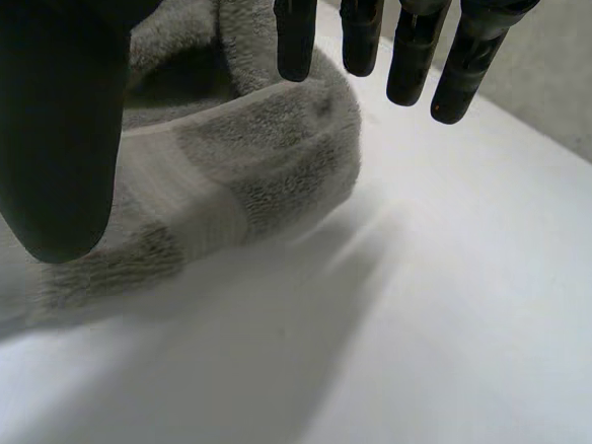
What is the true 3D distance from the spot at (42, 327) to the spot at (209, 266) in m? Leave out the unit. 0.069
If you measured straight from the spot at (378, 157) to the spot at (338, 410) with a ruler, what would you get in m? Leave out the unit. 0.212
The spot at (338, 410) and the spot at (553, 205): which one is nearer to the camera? spot at (338, 410)
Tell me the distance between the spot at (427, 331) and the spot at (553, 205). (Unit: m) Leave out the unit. 0.266
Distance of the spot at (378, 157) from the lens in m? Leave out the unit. 0.323
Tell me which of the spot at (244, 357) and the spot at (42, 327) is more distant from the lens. spot at (244, 357)
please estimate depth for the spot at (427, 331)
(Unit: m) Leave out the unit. 0.206
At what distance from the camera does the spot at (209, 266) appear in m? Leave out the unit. 0.182
